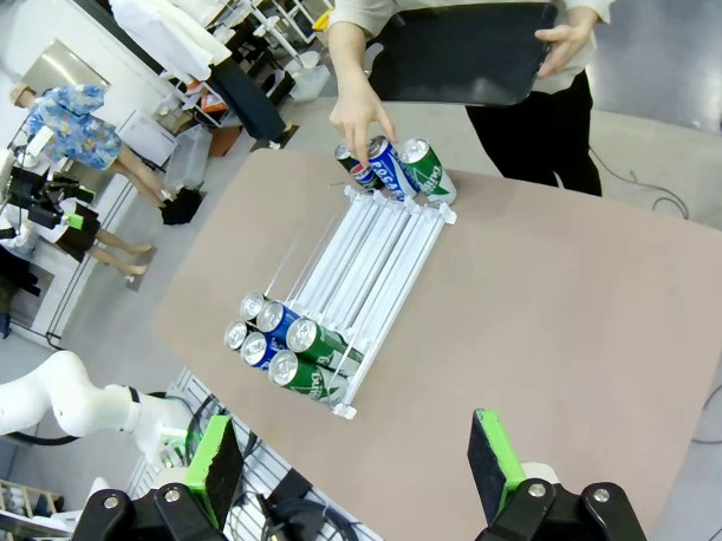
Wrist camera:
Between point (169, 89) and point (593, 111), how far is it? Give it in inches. 146.3
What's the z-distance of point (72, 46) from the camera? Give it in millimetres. 2832
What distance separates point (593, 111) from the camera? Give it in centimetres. 168.7
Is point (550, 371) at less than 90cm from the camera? Yep.
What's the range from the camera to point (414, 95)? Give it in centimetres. 66.2
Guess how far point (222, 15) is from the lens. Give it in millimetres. 2564
